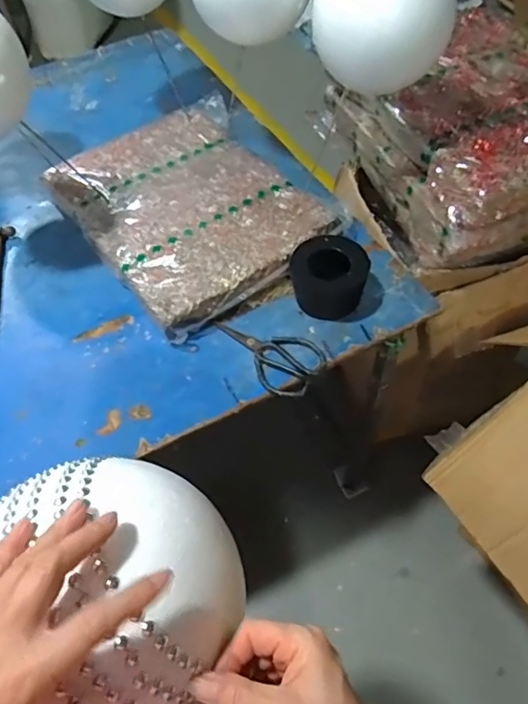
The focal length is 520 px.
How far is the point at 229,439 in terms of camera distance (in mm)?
1435

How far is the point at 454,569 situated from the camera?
125.3cm

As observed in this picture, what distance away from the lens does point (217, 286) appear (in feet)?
2.632

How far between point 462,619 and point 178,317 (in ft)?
3.278

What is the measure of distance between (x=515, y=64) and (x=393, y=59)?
0.418 m

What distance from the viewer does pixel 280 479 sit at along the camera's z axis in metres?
1.420

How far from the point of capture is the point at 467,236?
2.699 ft

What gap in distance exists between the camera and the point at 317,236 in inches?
32.89

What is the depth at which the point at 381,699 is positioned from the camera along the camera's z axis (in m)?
1.210

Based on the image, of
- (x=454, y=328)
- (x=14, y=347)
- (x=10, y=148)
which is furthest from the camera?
(x=10, y=148)

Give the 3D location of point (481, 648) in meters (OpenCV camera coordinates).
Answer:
(0.495, 0.675, 1.186)

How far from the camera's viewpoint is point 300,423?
4.722 feet

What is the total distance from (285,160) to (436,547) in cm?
98.0

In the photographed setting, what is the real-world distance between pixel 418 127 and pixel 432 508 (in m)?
0.878

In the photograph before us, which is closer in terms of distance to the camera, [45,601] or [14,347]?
[45,601]

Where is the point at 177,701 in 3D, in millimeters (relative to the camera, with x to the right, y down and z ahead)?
(-49, 197, 294)

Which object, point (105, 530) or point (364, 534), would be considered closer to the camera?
point (105, 530)

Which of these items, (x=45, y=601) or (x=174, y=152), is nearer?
(x=45, y=601)

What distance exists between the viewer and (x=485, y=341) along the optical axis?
1014mm

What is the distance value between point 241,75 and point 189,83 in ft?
4.059

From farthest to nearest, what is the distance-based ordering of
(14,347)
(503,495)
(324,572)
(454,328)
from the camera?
1. (324,572)
2. (454,328)
3. (14,347)
4. (503,495)

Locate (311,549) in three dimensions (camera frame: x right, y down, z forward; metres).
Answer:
(0.123, 0.512, 1.354)

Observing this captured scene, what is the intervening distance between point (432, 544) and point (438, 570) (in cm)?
6.0
